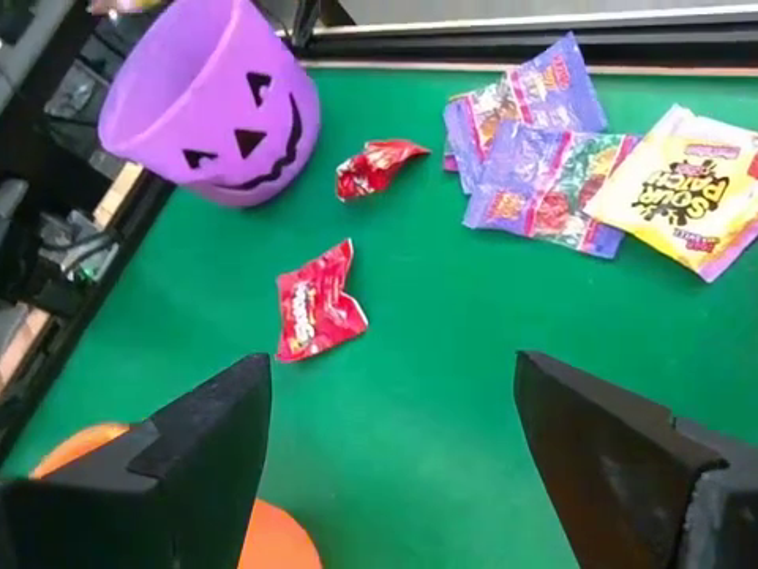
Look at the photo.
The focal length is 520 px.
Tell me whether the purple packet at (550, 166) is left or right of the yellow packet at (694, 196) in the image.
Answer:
left
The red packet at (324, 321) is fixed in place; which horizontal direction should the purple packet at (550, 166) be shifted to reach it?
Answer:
left
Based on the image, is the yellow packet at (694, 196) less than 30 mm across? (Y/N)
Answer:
N
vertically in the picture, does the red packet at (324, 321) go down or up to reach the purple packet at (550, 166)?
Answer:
up
